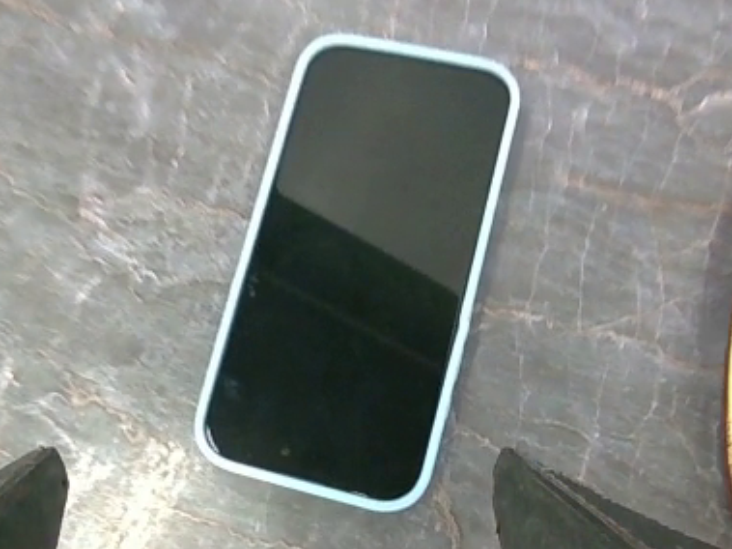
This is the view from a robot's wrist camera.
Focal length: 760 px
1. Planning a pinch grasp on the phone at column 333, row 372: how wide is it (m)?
Best guess: 0.076 m.
